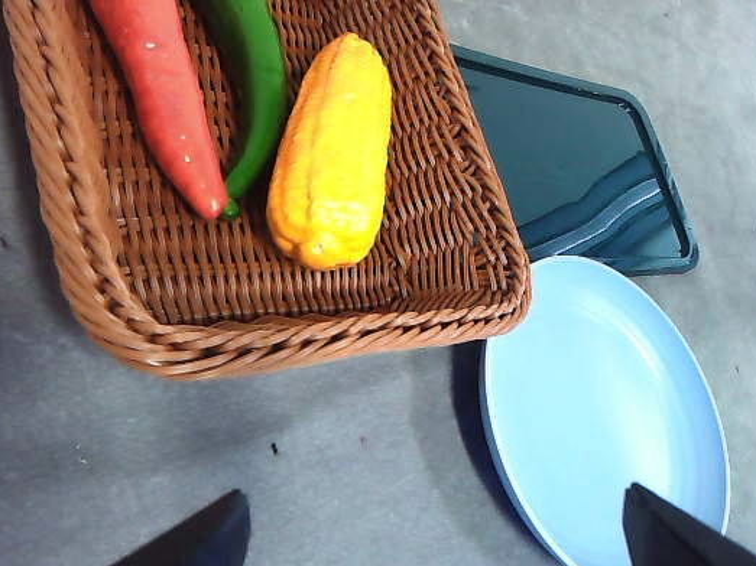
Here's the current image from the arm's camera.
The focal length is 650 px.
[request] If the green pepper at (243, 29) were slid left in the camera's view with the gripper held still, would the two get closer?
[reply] no
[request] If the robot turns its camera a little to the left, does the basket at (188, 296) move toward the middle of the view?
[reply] yes
